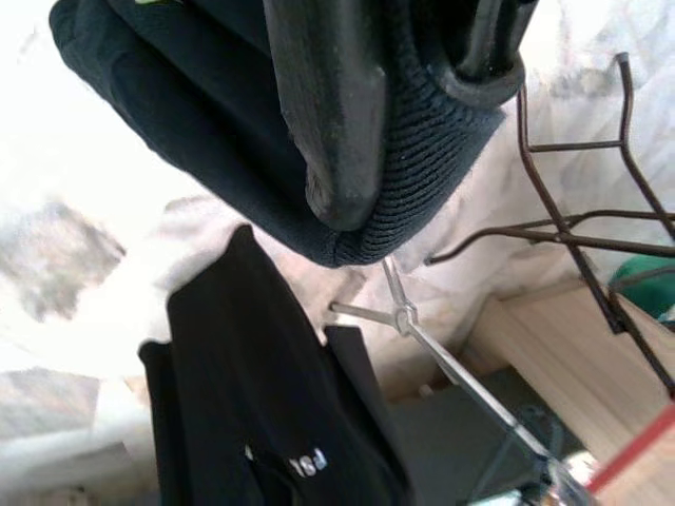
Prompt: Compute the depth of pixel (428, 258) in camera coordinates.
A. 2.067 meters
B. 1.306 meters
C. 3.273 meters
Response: B. 1.306 meters

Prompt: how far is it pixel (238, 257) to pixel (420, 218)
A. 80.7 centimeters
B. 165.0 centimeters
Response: A. 80.7 centimeters

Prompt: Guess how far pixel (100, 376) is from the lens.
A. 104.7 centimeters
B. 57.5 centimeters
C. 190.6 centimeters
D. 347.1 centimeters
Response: A. 104.7 centimeters

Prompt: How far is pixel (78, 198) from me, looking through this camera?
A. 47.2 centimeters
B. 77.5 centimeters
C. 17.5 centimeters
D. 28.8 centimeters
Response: B. 77.5 centimeters

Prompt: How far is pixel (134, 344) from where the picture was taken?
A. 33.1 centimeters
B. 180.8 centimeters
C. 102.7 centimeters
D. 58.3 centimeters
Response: C. 102.7 centimeters

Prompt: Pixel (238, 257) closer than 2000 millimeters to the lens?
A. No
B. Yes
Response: B. Yes

